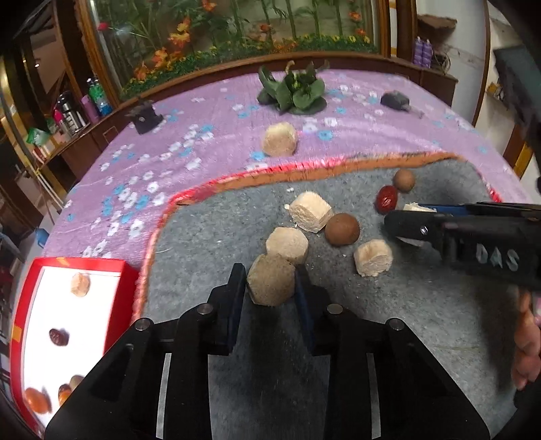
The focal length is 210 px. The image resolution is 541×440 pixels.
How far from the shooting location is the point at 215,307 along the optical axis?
8.1cm

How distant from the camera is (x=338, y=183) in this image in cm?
18.2

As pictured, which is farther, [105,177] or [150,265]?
[105,177]

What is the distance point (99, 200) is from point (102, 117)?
1.268m

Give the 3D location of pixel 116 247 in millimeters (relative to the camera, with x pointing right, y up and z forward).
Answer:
(-168, -29, 186)

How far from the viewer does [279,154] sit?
0.227 m

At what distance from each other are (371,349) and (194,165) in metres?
0.259

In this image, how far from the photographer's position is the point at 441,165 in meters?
0.177

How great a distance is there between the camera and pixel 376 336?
0.211 feet

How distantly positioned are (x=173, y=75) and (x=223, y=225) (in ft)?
4.221

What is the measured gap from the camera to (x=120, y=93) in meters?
0.934

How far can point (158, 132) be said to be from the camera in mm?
365

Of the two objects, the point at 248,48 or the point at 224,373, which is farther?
the point at 248,48

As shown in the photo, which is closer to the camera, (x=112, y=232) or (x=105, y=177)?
(x=112, y=232)

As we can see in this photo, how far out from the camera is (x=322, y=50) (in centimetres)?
92.4

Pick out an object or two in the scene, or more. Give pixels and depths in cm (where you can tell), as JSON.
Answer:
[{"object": "red-rimmed white box", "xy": [20, 325]}, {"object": "hexagonal cake", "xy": [271, 284], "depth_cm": 10.6}]

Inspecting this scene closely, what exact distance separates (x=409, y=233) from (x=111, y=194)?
1.190 ft

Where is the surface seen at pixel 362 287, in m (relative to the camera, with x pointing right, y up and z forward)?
(0.064, -0.045, 0.126)
